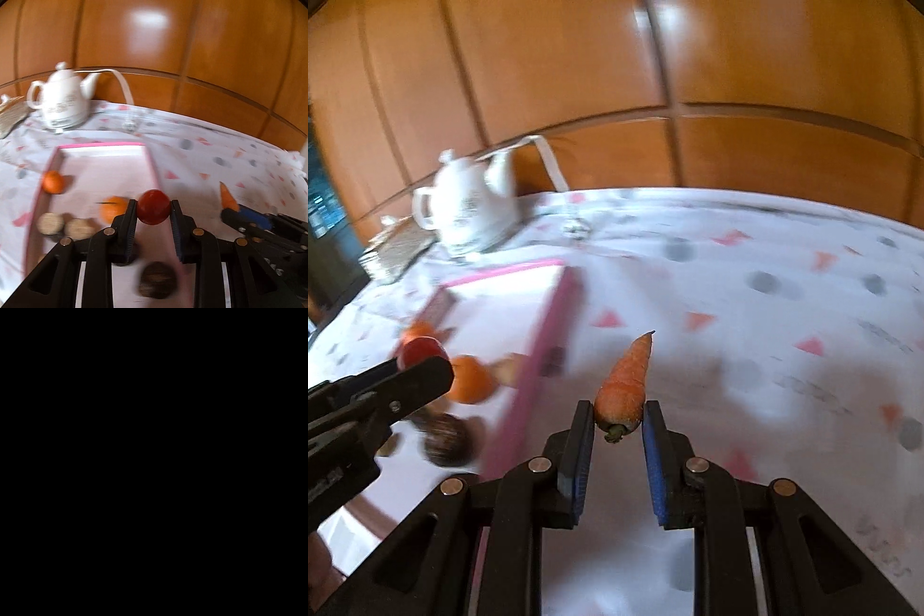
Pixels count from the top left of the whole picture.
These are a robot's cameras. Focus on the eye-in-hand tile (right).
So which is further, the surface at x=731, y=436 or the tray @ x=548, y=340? My answer is the tray @ x=548, y=340.
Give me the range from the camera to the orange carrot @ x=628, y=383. About 11.8 centimetres.
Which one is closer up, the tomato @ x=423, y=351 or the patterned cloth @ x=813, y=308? Should be the tomato.
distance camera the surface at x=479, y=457 About 17.1 centimetres from the camera.
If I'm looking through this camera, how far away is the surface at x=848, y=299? Around 22.2 centimetres.
